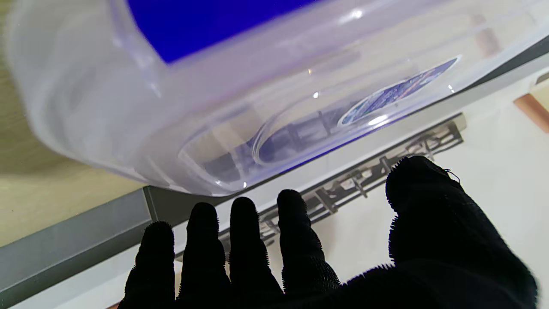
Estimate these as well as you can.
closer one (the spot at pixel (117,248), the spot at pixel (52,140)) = The spot at pixel (52,140).
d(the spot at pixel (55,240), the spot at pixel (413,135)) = 20.5 in.
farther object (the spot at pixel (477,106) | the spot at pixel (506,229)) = The spot at pixel (477,106).
